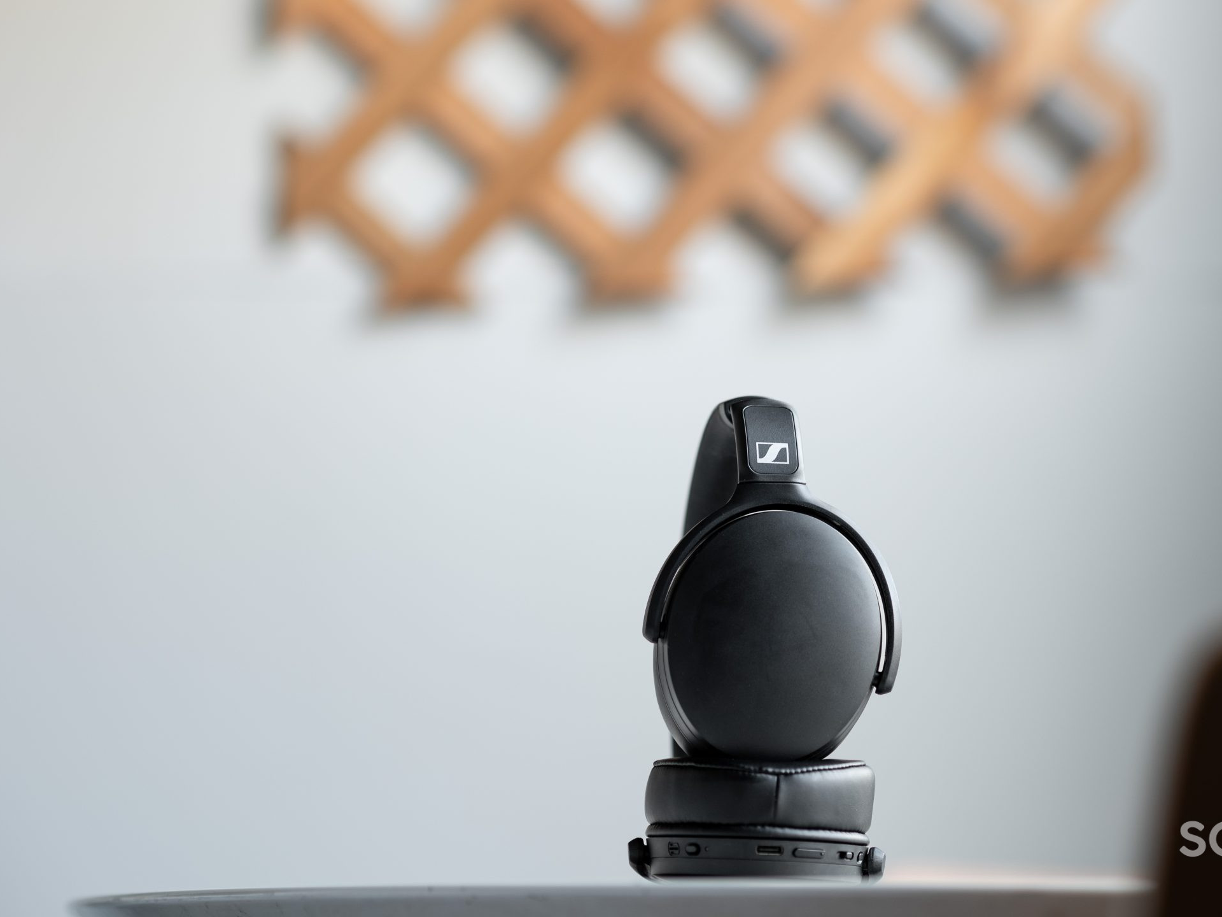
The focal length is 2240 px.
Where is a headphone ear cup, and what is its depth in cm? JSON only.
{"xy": [769, 640], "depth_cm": 73.0}
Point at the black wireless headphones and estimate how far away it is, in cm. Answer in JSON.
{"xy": [764, 669], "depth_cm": 72.7}
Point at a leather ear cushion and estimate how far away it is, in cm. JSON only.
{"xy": [761, 795], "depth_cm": 72.1}
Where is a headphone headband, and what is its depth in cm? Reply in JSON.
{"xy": [778, 470], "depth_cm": 77.2}
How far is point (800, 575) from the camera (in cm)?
73.9
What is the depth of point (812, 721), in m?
0.735
